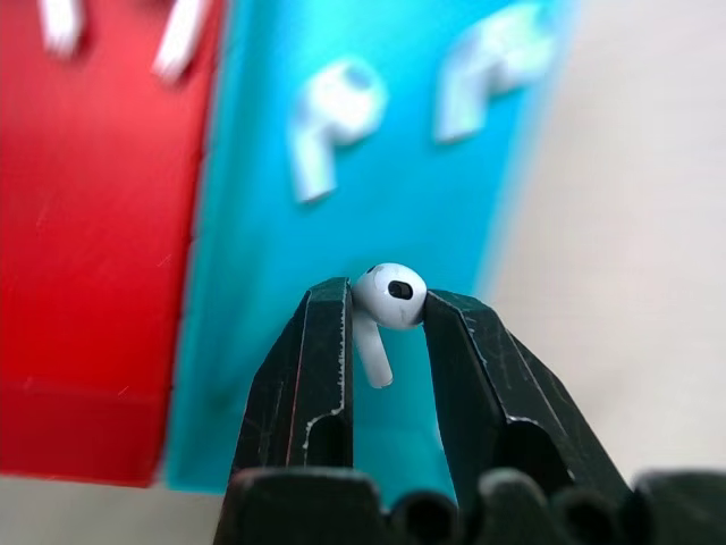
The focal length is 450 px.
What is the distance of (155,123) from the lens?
0.10m

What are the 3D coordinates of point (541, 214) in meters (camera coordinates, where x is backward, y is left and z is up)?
(-0.111, -0.046, 0.014)

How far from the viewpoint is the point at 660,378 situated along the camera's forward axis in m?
0.13

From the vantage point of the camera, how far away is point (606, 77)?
103 millimetres

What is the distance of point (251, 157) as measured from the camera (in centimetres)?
9.7

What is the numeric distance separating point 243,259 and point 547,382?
0.222ft

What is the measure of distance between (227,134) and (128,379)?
64 mm

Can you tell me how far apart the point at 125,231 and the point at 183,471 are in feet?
0.18

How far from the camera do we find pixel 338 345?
0.07m

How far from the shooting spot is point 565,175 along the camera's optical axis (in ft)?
0.36

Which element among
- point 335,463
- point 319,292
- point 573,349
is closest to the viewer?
point 335,463

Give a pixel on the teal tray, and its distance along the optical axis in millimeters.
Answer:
(262, 284), 105 millimeters

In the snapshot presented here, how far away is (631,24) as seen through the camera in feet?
0.33

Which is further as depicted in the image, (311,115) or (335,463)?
(311,115)

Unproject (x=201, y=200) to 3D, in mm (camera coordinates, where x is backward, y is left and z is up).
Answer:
(-101, 35, 16)

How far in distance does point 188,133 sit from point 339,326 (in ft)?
0.19

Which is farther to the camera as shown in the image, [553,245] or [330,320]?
[553,245]

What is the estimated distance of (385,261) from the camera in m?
0.11
